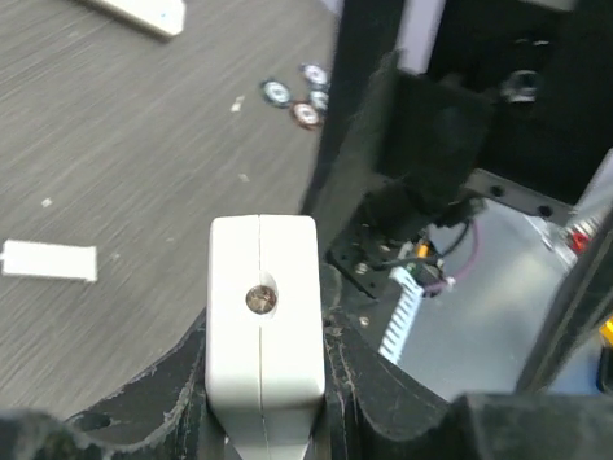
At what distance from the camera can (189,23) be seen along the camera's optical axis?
0.585 meters

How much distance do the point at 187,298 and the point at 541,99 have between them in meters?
0.318

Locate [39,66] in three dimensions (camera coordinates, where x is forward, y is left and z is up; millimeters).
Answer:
(449, 218, 133)

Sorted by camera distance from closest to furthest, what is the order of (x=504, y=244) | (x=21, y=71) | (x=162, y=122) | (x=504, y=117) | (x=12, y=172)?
(x=504, y=117) → (x=12, y=172) → (x=21, y=71) → (x=162, y=122) → (x=504, y=244)

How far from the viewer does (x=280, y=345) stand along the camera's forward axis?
0.095m

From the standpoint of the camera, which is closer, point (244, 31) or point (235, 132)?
point (235, 132)

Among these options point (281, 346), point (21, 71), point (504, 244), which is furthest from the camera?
point (504, 244)

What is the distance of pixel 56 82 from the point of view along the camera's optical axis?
452mm

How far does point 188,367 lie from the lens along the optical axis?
3.90 inches

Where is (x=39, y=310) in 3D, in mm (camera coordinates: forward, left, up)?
(365, 178, -54)

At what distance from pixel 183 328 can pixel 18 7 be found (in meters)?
0.304

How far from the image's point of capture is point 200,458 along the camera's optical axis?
0.305 feet

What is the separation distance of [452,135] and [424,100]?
0.056 ft

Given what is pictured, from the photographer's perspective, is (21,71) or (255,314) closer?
(255,314)

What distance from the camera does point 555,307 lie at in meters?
0.179

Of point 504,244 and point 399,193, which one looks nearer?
point 399,193

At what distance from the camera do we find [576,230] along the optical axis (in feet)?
2.881

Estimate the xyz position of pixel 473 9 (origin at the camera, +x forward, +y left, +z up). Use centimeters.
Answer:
(19.4, -5.7, 7.5)

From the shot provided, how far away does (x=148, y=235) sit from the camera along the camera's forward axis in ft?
1.448

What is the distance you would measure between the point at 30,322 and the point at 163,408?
0.323 metres

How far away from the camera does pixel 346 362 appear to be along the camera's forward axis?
0.102 m

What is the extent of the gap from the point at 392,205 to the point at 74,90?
31.5 cm

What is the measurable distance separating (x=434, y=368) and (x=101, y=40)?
453mm
